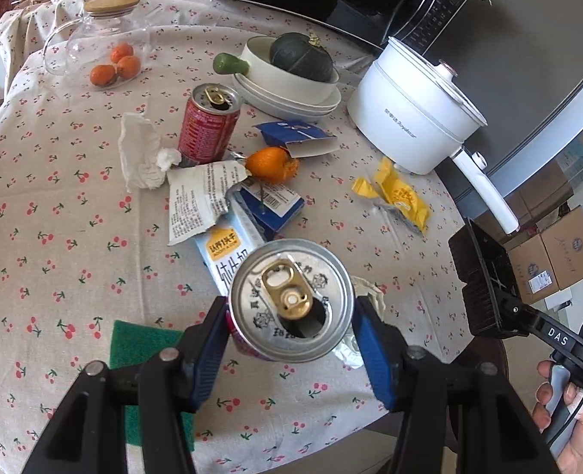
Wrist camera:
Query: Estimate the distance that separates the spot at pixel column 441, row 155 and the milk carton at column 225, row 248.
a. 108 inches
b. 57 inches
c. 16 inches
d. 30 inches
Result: c
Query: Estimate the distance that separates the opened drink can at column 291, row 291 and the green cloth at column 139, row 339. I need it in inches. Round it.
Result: 5 inches
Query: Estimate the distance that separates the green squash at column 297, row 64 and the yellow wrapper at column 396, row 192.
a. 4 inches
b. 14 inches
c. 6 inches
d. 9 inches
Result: d
